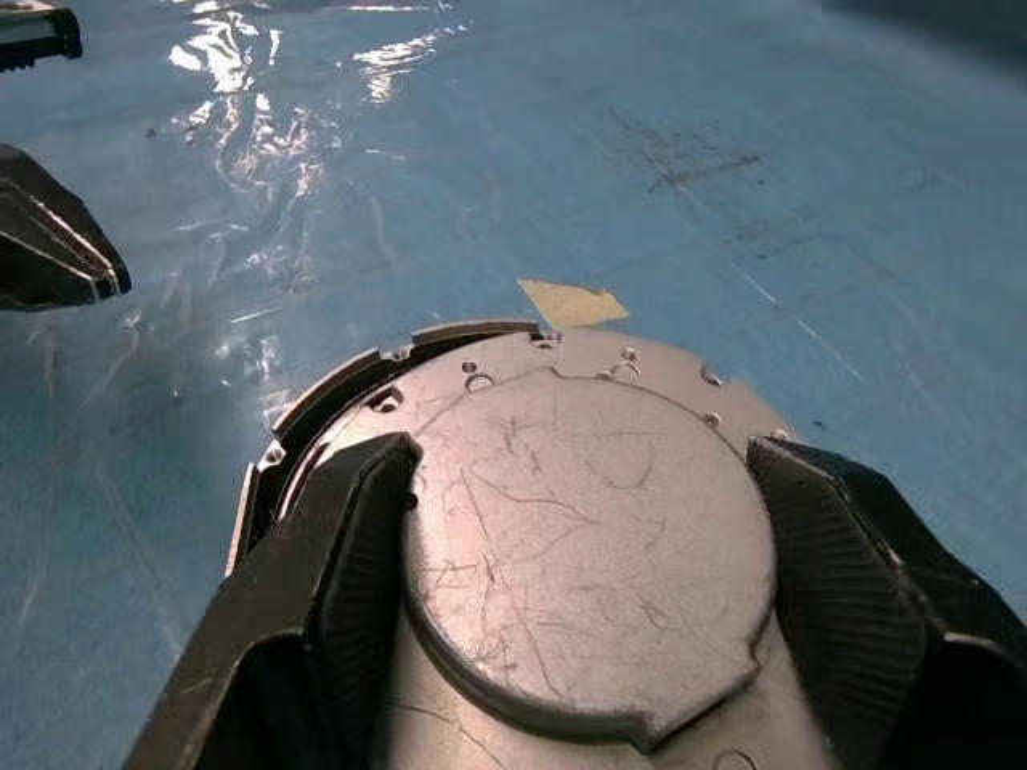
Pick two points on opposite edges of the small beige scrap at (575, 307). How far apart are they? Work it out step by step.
Real size ≈ 2.9 cm
Edge pixels: (533, 302), (627, 315)
Size in the image = √((627 − 533)² + (315 − 302)²) = 95 px
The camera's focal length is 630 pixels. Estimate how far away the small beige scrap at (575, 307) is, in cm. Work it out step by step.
Depth = focal length × real size / size in the image = 630 × 2.9 / 95 = 19.2 cm
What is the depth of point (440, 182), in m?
0.25
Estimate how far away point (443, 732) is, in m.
0.08
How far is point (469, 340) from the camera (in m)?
0.14
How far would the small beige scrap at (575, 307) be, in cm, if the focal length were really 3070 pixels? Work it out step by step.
Depth = focal length × real size / size in the image = 3070 × 2.9 / 95 = 93.7 cm
